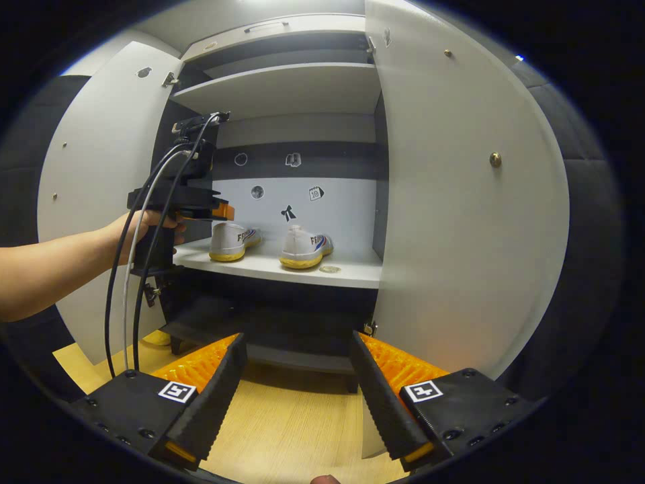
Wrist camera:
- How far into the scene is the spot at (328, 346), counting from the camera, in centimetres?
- ~38.9 cm
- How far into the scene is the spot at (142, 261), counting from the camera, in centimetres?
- ~20.4 cm
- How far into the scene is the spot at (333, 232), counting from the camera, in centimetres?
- ~57.8 cm
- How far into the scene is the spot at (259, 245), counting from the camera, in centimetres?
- ~52.9 cm
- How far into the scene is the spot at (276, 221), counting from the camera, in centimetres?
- ~58.5 cm
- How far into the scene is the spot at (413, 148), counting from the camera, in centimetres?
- ~20.1 cm
